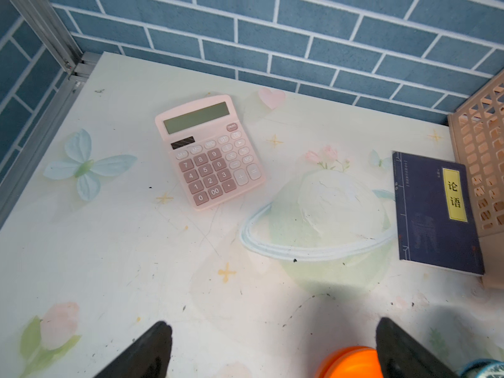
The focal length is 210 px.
Could you tell me the width of the pink calculator? (in centimeters) Around 11.5 cm
From the camera, how far is the pink calculator? (in centimeters) Around 31.1 cm
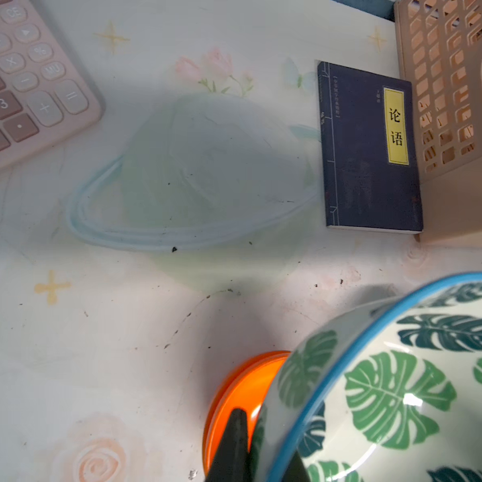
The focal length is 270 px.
From the camera, how far is the navy book? (in centimeters) Around 32.6 cm
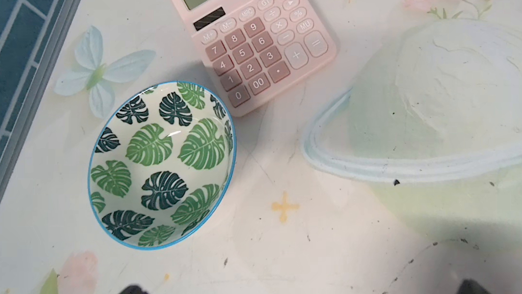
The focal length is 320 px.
From the camera, how far is the leaf-print bowl? (in centimeters) Around 29.7 cm
